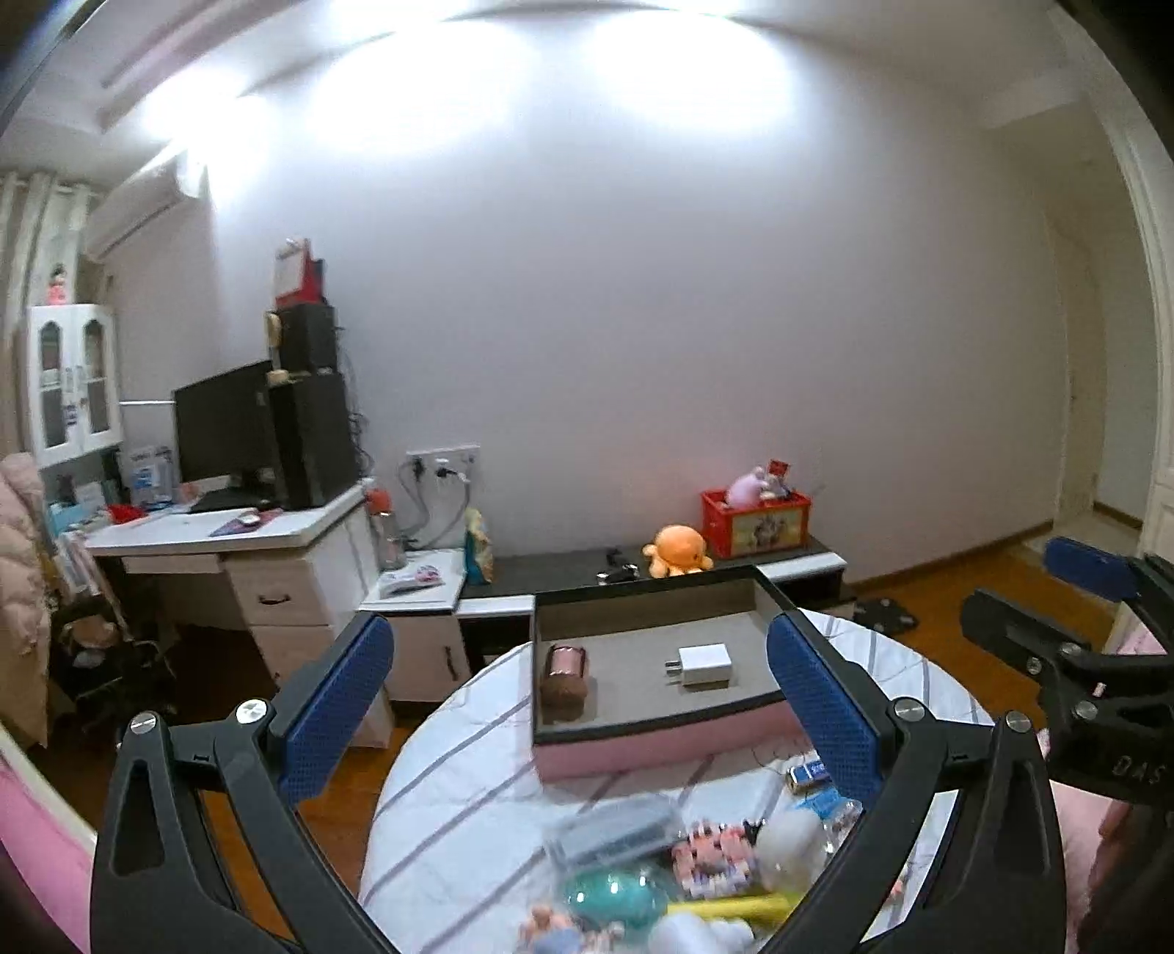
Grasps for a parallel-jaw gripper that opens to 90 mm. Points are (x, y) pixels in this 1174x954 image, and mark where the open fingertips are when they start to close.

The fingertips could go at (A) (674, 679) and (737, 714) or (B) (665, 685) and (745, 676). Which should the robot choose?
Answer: B

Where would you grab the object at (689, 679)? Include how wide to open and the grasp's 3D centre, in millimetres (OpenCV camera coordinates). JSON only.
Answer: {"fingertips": [[675, 656], [734, 688]], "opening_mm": 81, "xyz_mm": [130, 193, 422]}

